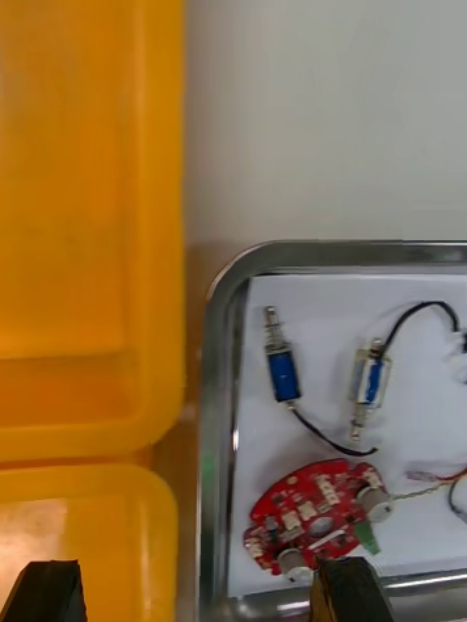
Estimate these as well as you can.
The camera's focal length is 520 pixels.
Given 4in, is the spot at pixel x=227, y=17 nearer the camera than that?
No.
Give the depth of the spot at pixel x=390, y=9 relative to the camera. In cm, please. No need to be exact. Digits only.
25
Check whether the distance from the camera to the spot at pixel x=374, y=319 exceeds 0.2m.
Yes.
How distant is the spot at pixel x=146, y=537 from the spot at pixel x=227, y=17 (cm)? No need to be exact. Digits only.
24
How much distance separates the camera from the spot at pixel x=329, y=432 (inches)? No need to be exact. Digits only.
12
